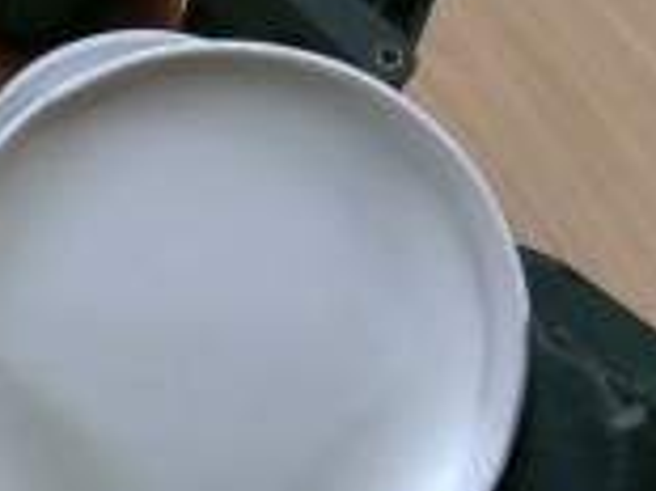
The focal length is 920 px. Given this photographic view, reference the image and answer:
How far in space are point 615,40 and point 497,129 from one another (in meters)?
0.069

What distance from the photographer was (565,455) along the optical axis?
8.5cm

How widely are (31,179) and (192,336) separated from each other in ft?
0.066

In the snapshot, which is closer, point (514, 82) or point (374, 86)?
point (374, 86)

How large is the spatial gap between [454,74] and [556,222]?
9.0cm

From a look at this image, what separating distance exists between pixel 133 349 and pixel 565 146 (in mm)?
291

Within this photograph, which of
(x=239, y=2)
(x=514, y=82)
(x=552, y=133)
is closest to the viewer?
(x=239, y=2)

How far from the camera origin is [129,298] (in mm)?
81

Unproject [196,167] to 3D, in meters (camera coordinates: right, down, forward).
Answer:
(-0.012, -0.007, 0.081)

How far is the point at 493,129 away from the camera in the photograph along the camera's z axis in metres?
0.361

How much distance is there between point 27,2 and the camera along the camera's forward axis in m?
0.179

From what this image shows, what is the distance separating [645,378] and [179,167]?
41 mm

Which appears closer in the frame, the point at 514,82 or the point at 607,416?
the point at 607,416

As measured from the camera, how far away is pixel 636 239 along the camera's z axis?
31.8 centimetres

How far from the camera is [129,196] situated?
80 mm

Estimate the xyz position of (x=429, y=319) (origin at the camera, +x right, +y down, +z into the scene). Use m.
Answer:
(0.009, 0.007, 0.088)

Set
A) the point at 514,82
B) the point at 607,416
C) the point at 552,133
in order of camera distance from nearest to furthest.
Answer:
1. the point at 607,416
2. the point at 552,133
3. the point at 514,82

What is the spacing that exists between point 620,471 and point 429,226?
0.082ft

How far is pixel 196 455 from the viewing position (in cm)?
8.3

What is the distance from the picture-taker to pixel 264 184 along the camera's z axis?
0.271 ft

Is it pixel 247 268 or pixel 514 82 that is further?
pixel 514 82

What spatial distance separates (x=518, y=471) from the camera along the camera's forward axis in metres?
0.092

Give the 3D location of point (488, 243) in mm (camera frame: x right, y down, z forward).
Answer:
(14, 0, 87)
